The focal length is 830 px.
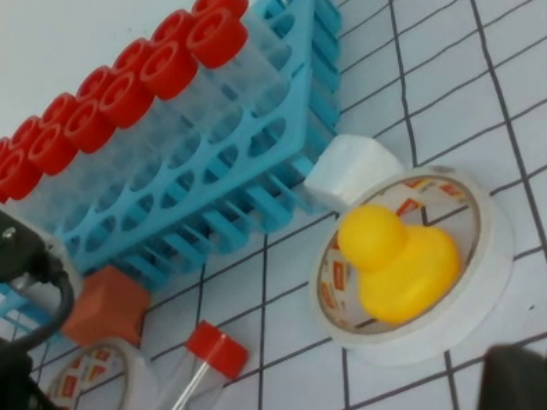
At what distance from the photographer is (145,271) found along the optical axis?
17.21 inches

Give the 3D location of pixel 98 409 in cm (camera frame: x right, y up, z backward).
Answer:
(-8.6, -10.1, -40.9)

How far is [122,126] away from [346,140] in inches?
4.21

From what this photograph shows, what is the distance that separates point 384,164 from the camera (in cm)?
37.3

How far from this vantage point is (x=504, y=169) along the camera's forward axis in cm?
34.9

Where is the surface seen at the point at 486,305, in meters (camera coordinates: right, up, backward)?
(0.076, -0.036, -0.311)

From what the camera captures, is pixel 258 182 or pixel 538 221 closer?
pixel 538 221

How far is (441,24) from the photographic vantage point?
434mm

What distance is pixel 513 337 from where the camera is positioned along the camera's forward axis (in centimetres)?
30.1

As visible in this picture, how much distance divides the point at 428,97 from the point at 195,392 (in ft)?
0.58

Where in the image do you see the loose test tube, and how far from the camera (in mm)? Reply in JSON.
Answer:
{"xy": [189, 384], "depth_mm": 372}

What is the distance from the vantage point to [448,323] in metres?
0.31

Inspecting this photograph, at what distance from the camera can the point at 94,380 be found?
1.388ft

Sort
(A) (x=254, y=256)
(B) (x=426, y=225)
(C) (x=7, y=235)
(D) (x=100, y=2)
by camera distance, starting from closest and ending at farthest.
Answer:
(C) (x=7, y=235) → (B) (x=426, y=225) → (A) (x=254, y=256) → (D) (x=100, y=2)

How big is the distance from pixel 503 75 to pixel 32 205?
0.25m

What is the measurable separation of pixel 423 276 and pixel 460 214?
4.2cm

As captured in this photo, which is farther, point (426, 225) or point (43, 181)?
point (43, 181)

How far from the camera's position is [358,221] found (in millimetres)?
327
